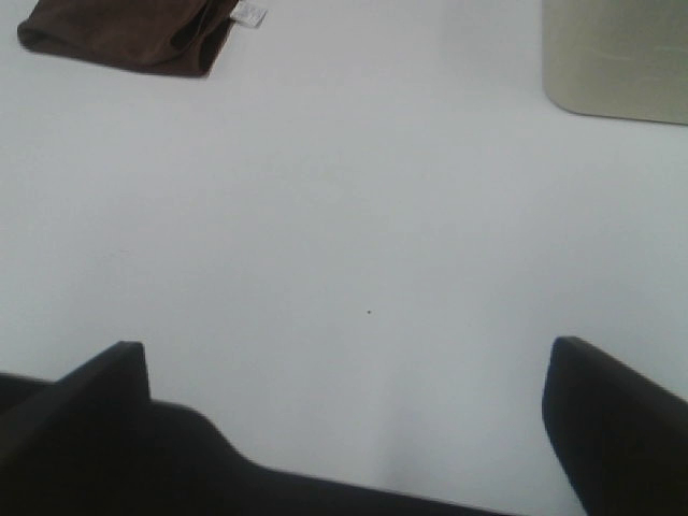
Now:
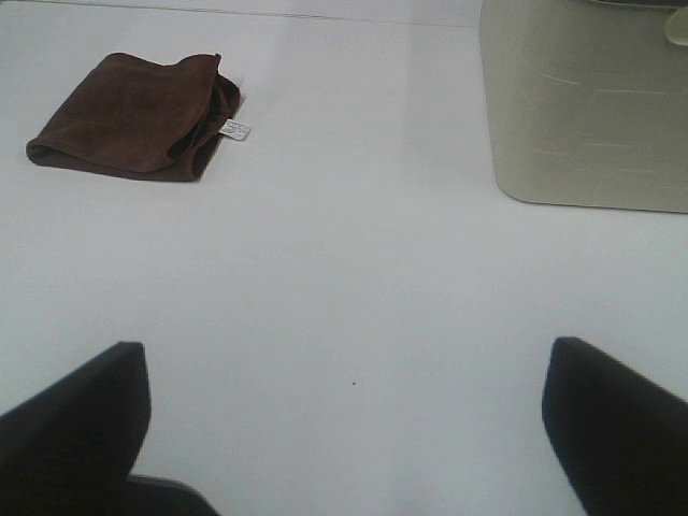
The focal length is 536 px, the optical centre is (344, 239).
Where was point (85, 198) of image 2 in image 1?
[84, 92]
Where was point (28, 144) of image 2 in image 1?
[19, 27]
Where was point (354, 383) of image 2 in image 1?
[370, 311]
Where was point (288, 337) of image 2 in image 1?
[303, 258]
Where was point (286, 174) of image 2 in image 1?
[304, 71]
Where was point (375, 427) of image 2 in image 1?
[390, 358]
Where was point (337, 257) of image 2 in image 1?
[357, 172]
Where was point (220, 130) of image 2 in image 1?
[231, 14]
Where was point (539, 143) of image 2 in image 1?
[601, 46]
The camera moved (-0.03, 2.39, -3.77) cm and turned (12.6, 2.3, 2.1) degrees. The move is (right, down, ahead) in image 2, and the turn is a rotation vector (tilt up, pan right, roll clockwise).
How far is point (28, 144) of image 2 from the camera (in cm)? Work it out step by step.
In image 1: (19, 27)
Lens distortion: small
Corrected for the turn = (19, 27) rotated by (-12.6, -2.3, -2.1) degrees = (3, 163)
Disparity in x = 3 - 28 = -25 px
Pixels from centre = 3 - 344 = -341 px
Depth = (focal length * move right - pixels from centre * move ahead) / disparity = (536 * (-0.03) - (-341) * (-3.77)) / (-25) = (-16.08 - 1285.57) / (-25) = -1301.65 / (-25) = 52.1 cm
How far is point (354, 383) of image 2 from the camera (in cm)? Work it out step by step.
In image 1: (370, 311)
Lens distortion: small
Corrected for the turn = (370, 311) rotated by (-12.6, -2.3, -2.1) degrees = (354, 436)
Disparity in y = 436 - 383 = 53 px
Pixels from centre = 436 - 239 = 197 px
Depth = (focal length * move down - pixels from centre * move ahead) / disparity = (536 * 2.39 - 197 * (-3.77)) / 53 = (1281.04 - (-742.69)) / 53 = 2023.73 / 53 = 38.2 cm
